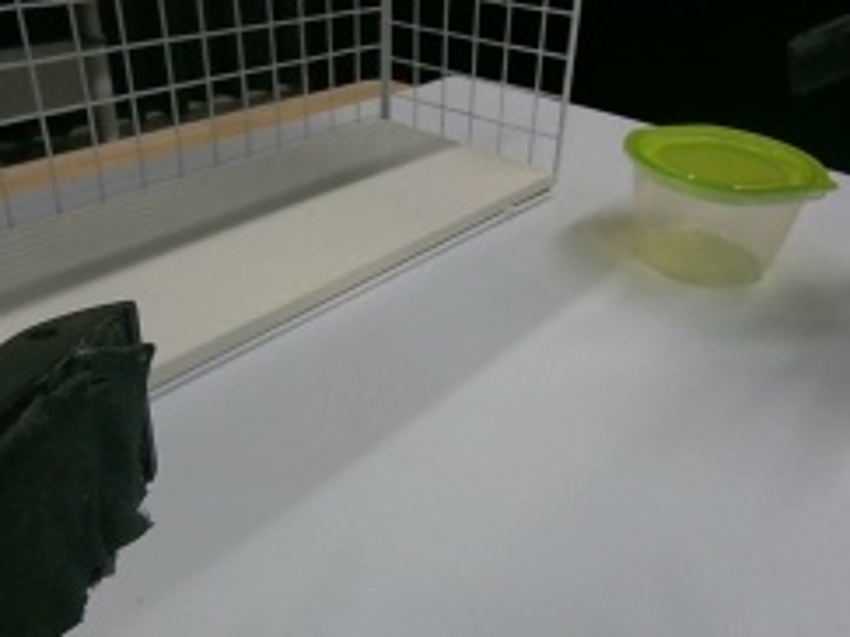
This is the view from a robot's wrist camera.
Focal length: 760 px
Is the green-lidded container's width under 13 cm? Reply YES or NO.

YES

